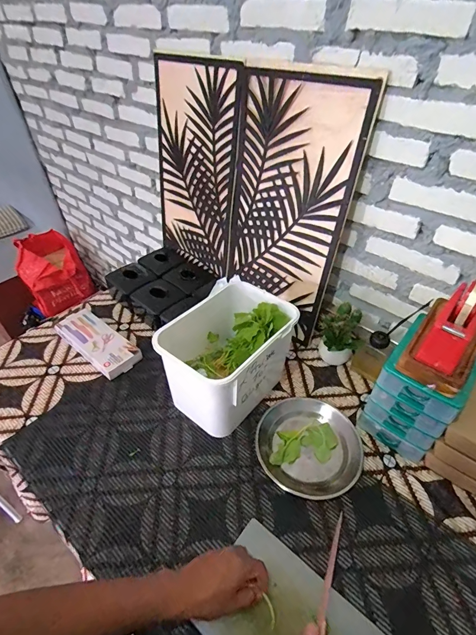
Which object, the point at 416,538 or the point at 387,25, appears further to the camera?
the point at 416,538

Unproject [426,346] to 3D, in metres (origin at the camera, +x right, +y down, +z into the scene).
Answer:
(0.300, 0.046, 0.530)

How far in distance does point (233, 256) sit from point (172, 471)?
565 mm

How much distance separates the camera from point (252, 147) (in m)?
0.759

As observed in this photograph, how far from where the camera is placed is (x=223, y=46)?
706 millimetres

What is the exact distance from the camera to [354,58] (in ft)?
1.854

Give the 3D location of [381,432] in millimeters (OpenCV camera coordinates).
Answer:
(296, 235, 685)

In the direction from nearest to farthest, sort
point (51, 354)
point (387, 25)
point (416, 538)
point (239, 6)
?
point (387, 25)
point (416, 538)
point (239, 6)
point (51, 354)

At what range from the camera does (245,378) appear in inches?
25.35

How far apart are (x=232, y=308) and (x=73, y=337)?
0.457 meters

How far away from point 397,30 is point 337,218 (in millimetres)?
303

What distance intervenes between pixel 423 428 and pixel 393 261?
33.9 centimetres

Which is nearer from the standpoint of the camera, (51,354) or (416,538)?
(416,538)

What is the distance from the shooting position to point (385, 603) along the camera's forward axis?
0.511 metres

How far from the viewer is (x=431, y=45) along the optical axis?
1.631ft

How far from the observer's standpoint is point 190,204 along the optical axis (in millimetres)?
961

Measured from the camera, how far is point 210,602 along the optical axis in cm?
43.6

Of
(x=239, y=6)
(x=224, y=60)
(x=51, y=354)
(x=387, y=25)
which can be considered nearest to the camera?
(x=387, y=25)

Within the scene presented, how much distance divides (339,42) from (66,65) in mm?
948

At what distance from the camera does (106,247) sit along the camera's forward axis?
1.675m

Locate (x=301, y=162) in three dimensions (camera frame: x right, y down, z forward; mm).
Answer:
(135, -328, 704)

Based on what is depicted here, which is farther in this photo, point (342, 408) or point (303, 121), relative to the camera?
point (342, 408)

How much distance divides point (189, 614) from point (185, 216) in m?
0.920
